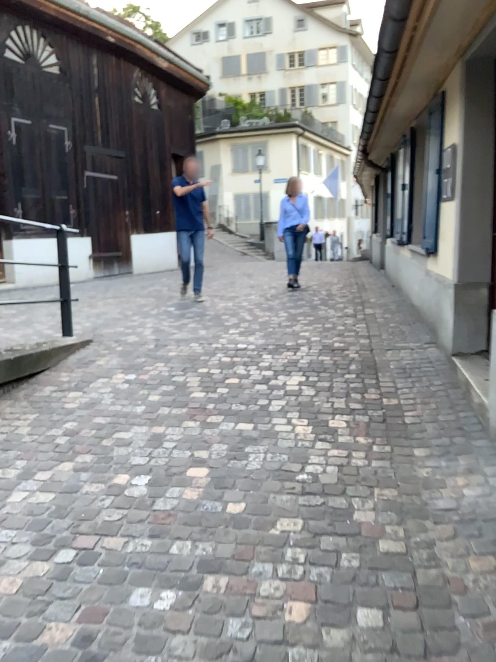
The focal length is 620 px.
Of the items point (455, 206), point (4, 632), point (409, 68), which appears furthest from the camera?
point (409, 68)

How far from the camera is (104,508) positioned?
8.66 ft

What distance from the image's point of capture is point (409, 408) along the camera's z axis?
3.60 metres

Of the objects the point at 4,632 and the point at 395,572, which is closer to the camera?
the point at 4,632

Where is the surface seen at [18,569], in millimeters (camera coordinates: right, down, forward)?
(-832, 862, 2255)

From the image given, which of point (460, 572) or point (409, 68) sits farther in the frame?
point (409, 68)

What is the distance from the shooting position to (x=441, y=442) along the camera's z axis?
309 centimetres

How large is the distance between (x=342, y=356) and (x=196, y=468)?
2.15 m

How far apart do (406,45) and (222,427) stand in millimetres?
2701

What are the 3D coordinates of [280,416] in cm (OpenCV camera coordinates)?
(19, 50, 360)

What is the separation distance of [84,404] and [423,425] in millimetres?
2075

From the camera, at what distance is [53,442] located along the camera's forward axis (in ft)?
11.0

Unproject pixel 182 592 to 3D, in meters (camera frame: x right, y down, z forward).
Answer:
(-0.22, 0.87, 2.08)

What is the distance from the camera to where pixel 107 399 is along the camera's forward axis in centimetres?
401

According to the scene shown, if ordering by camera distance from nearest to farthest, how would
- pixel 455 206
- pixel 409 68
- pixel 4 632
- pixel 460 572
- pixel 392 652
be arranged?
1. pixel 392 652
2. pixel 4 632
3. pixel 460 572
4. pixel 455 206
5. pixel 409 68

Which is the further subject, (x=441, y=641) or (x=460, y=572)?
(x=460, y=572)

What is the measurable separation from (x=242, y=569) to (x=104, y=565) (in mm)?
500

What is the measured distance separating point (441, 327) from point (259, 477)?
2.35 meters

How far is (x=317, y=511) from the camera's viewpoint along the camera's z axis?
2.54 metres

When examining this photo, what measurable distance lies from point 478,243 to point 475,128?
745 millimetres

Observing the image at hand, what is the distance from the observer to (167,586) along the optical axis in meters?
2.11

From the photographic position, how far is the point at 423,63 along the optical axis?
4296mm

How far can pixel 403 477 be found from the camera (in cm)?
278
